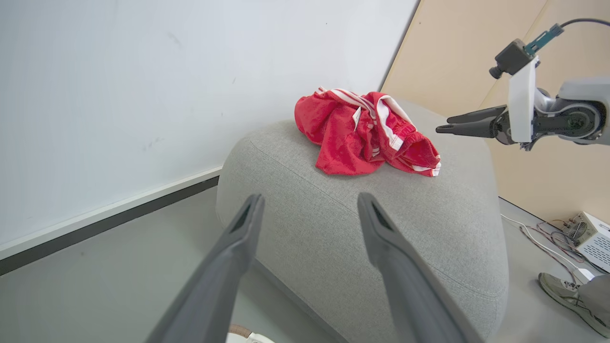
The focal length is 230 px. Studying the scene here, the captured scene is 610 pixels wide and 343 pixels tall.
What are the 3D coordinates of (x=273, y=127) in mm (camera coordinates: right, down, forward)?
(-68, -113, 491)

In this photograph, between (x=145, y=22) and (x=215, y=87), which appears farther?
(x=215, y=87)

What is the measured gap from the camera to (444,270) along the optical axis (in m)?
0.322

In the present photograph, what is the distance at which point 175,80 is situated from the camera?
0.507 metres

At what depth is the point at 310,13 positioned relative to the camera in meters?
0.718

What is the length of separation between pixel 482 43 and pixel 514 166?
67.3 cm

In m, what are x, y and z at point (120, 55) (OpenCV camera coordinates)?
(-0.335, -0.228, 0.402)

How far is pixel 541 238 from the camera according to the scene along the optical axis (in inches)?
43.04

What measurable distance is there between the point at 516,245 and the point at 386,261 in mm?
1336

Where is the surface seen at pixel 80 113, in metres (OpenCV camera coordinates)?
(-0.406, -0.123, 0.399)

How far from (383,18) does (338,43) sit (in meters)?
0.383

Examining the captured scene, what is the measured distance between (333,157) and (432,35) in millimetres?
1238

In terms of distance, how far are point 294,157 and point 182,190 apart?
1.466ft

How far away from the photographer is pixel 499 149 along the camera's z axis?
4.031 feet

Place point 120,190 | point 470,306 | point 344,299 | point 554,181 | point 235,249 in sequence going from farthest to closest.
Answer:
point 554,181
point 120,190
point 344,299
point 470,306
point 235,249

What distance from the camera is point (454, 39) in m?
1.145

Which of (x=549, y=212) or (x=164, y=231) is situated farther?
(x=549, y=212)

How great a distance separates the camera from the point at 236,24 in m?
0.549

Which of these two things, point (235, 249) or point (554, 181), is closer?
point (235, 249)

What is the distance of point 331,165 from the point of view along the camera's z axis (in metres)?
0.394

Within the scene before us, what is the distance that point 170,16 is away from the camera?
1.419ft

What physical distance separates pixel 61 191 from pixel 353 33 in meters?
1.073

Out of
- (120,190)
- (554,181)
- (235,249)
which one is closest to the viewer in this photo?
(235,249)
